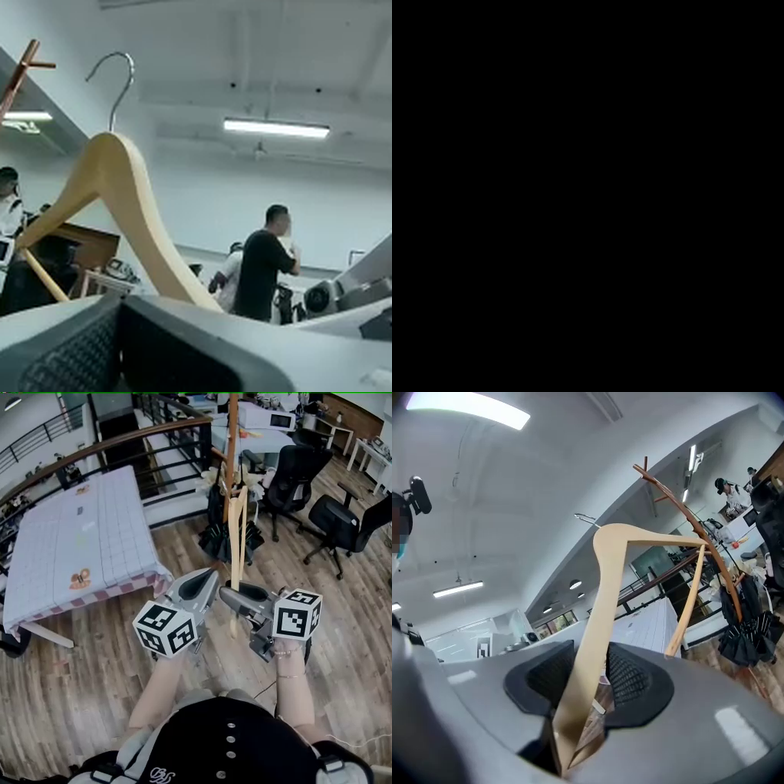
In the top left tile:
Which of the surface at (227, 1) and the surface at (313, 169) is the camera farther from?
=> the surface at (313, 169)
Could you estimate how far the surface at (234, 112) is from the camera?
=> 363 cm
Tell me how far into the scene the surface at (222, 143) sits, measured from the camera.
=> 416 cm
